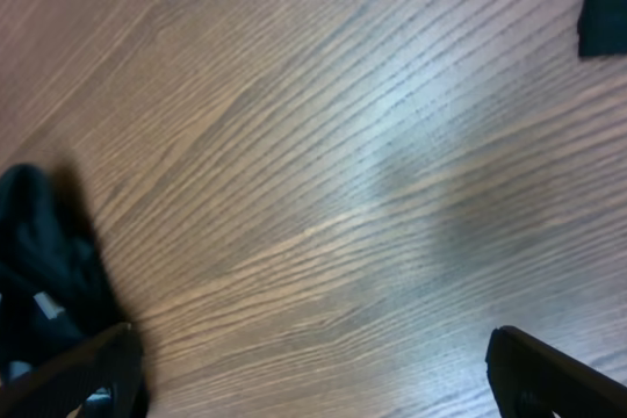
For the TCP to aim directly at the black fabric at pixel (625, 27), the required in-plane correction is 17.5 cm right and 7.6 cm up.
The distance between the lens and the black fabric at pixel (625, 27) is 21.1 cm.
